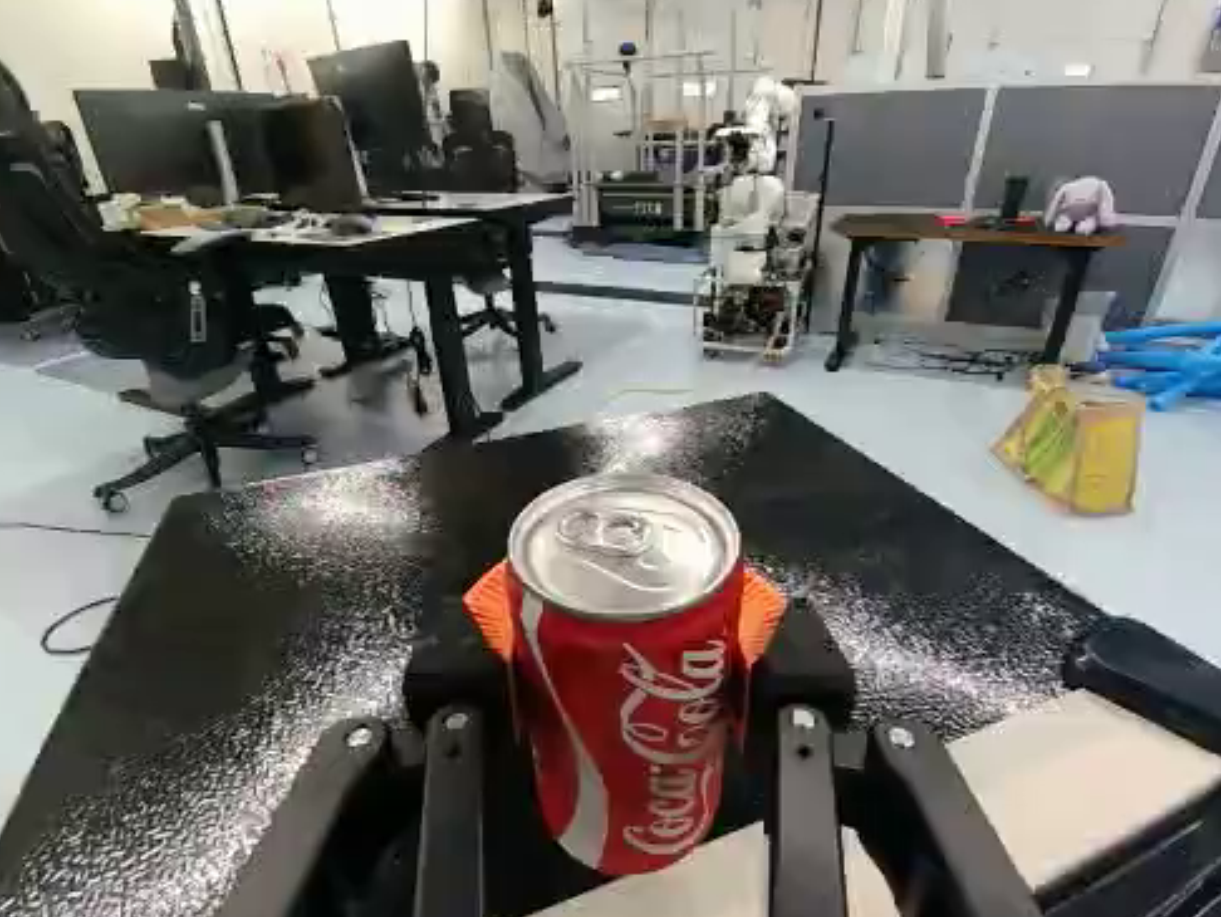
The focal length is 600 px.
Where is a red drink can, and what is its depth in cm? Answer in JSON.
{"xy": [644, 729], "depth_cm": 13.4}
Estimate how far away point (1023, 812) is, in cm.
20.7
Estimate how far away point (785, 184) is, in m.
3.03
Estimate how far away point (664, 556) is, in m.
0.13
